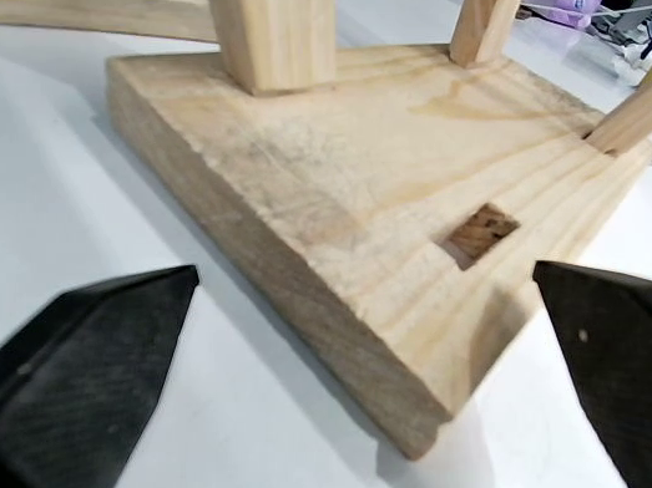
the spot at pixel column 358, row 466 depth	9.1 centimetres
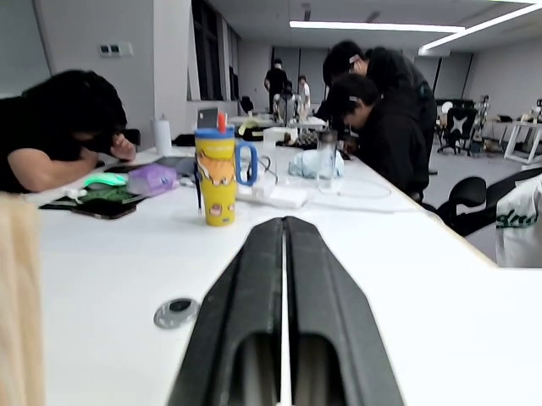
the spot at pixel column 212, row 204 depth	57.5 centimetres
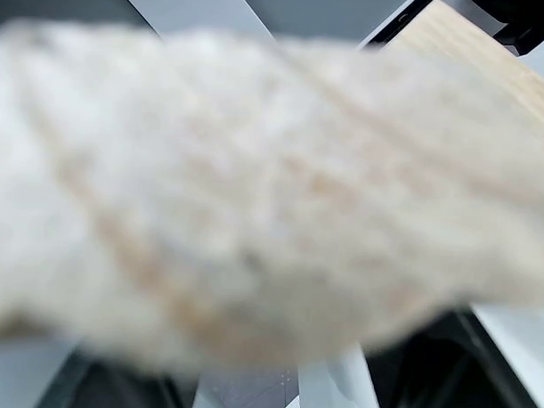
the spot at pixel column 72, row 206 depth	7.2 centimetres
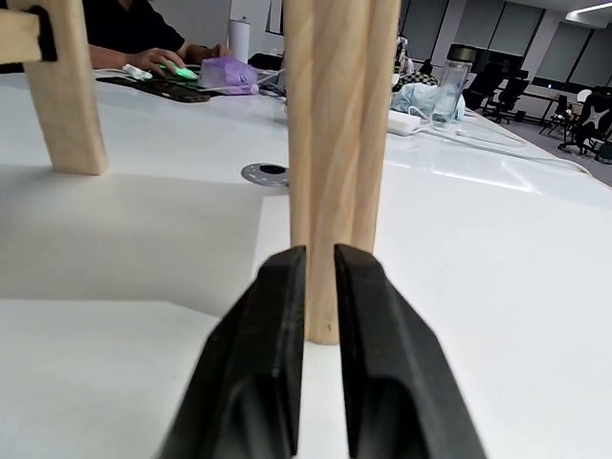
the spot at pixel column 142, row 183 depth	27.6 centimetres
